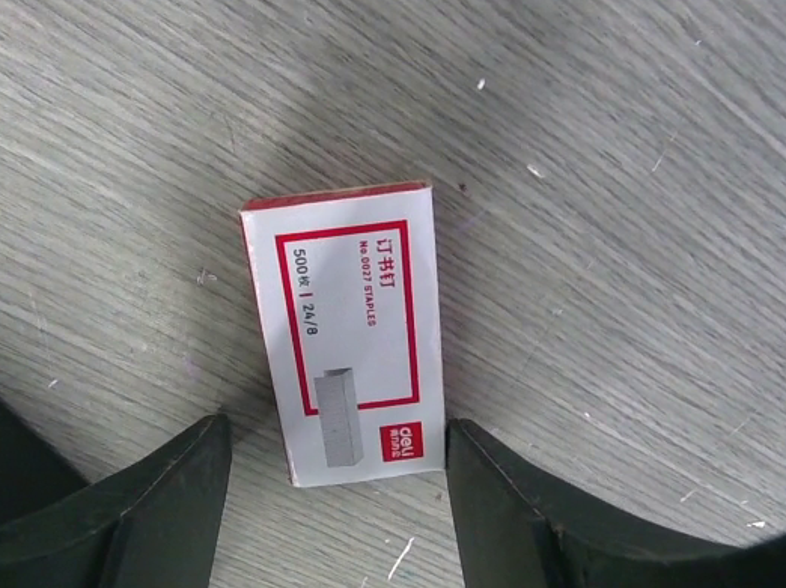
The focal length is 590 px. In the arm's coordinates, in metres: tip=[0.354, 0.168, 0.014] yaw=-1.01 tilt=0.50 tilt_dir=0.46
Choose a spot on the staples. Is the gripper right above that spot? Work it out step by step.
Staples: pixel (347, 343)
Going straight down, the gripper lands at: (337, 430)
Gap right in the picture ≈ 0.002 m
Gap up in the picture ≈ 0.027 m
Picture right, in the arm's axes = (cos(yaw), sin(yaw)) = (cos(-1.01), sin(-1.01)) = (0.532, -0.847)
Picture up, in the arm's axes = (-sin(yaw), cos(yaw)) = (0.847, 0.532)
Move = gap right · picture right + gap up · picture up = 0.002 · (0.532, -0.847) + 0.027 · (0.847, 0.532) = (0.024, 0.013) m
Target = tip + move = (0.354, 0.168) + (0.024, 0.013) = (0.378, 0.181) m
Length of the move = √(0.024² + 0.013²) = 0.027 m
Lined up (within 0.02 m)? 0.027 ≥ 0.02, so no
